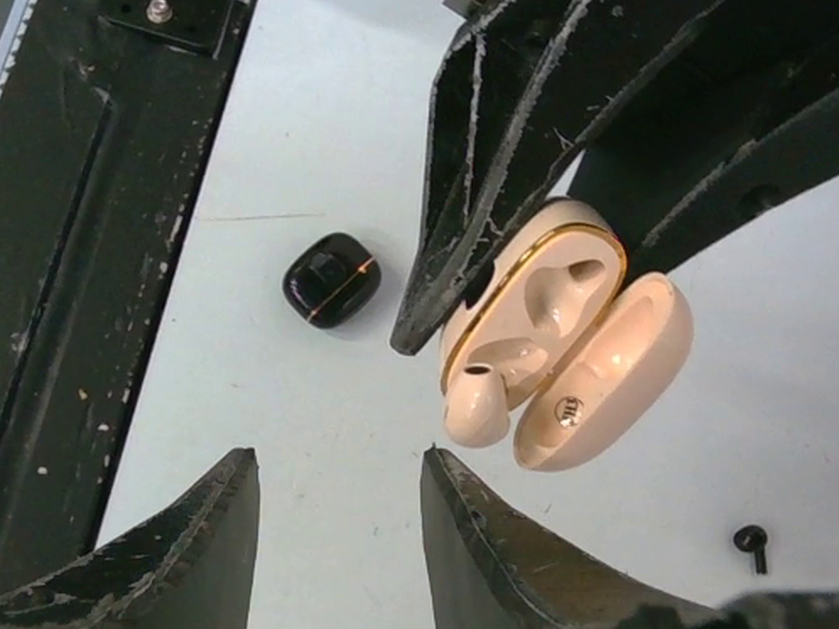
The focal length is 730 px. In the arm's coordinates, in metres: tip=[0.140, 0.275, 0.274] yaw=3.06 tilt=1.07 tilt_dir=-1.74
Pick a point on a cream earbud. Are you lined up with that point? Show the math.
Cream earbud: pixel (476, 403)
Spot straight below the gripper: (263, 493)
Error right in the image ≈ 0.030 m
Error up in the image ≈ 0.013 m
Image right, in the arm's axes = (cos(yaw), sin(yaw)) = (cos(3.06), sin(3.06)) = (-0.997, 0.082)
Image up, in the arm's axes = (-sin(yaw), cos(yaw)) = (-0.082, -0.997)
Move = error right * image right + error up * image up = 0.030 * (-0.997, 0.082) + 0.013 * (-0.082, -0.997) = (-0.031, -0.011) m
Goal = tip + move = (0.140, 0.275) + (-0.031, -0.011) = (0.109, 0.264) m
Length of the move = sqrt((-0.031)^2 + (-0.011)^2) = 0.033 m
Lined up (within 0.02 m)? 0.033 >= 0.02, so no
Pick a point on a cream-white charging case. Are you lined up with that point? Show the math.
Cream-white charging case: pixel (571, 344)
Spot straight below the gripper: (263, 493)
Error right in the image ≈ 0.053 m
Error up in the image ≈ 0.027 m
Image right, in the arm's axes = (cos(yaw), sin(yaw)) = (cos(3.06), sin(3.06)) = (-0.997, 0.082)
Image up, in the arm's axes = (-sin(yaw), cos(yaw)) = (-0.082, -0.997)
Move = error right * image right + error up * image up = 0.053 * (-0.997, 0.082) + 0.027 * (-0.082, -0.997) = (-0.055, -0.023) m
Goal = tip + move = (0.140, 0.275) + (-0.055, -0.023) = (0.085, 0.252) m
Length of the move = sqrt((-0.055)^2 + (-0.023)^2) = 0.060 m
Lined up (within 0.02 m)? 0.060 >= 0.02, so no
